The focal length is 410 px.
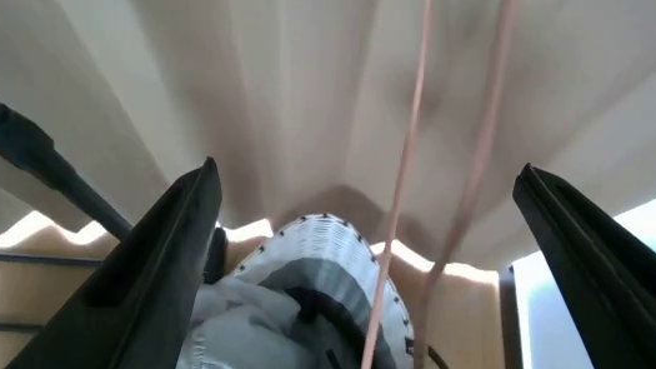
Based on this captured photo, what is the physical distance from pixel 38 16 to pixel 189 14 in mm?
159

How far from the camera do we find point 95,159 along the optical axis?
74.1cm

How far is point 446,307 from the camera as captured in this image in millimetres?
1084

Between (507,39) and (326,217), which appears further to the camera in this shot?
(326,217)

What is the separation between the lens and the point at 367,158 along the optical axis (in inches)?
28.34

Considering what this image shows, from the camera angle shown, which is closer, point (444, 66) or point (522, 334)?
point (444, 66)

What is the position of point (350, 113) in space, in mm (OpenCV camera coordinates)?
(32, -101, 585)

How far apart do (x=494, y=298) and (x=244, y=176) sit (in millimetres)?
758

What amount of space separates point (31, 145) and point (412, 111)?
1.403 ft

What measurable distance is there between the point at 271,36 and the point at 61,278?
2.765 feet

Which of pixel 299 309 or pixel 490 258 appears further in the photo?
pixel 490 258

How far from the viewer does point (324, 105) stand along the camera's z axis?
0.57 meters

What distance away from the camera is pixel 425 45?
0.45m

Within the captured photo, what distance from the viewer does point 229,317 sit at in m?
0.54

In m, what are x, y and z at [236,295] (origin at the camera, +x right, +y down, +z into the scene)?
(-0.132, 0.162, 0.590)

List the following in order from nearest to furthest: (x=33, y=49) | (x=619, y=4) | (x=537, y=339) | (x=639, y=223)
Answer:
(x=619, y=4)
(x=33, y=49)
(x=639, y=223)
(x=537, y=339)

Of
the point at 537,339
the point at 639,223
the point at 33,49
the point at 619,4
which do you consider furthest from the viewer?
the point at 537,339

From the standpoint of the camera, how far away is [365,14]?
416 mm

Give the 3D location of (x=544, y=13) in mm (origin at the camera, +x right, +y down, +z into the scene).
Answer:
(215, -170, 398)

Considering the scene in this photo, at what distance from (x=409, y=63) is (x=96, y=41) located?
0.35 meters

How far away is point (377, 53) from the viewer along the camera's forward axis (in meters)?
0.47

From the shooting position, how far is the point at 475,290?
1.10 metres

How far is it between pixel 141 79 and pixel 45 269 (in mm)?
689
